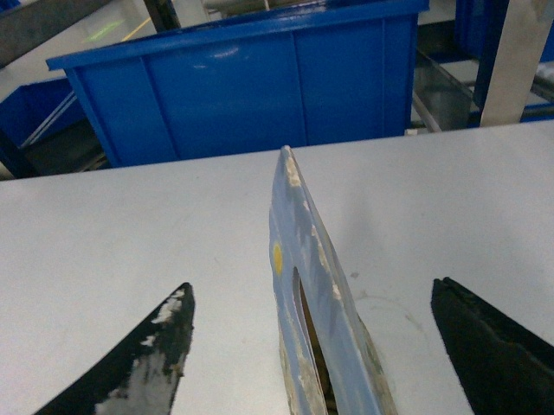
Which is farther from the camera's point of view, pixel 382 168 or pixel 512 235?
pixel 382 168

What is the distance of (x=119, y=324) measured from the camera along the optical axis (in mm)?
273

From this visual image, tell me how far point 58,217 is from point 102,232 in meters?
0.08

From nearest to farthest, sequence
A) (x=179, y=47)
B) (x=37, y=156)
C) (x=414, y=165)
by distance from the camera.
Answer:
(x=414, y=165) < (x=179, y=47) < (x=37, y=156)

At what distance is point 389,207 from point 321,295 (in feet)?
0.77

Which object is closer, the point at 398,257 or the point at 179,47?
the point at 398,257

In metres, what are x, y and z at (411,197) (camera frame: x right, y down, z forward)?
(0.114, -0.016, 0.313)

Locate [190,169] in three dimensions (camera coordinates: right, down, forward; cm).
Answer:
(-11.0, -5.4, 40.7)

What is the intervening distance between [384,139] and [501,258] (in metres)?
0.17

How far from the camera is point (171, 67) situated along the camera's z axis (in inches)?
16.92

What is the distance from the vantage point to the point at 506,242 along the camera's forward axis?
26.2 centimetres

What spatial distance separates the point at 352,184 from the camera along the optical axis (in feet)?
1.11

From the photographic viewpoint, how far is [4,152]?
1.577ft

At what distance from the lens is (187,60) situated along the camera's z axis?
0.42 m

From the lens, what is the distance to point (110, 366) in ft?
0.22

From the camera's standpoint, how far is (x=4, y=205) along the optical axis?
432 millimetres

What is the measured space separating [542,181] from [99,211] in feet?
1.44
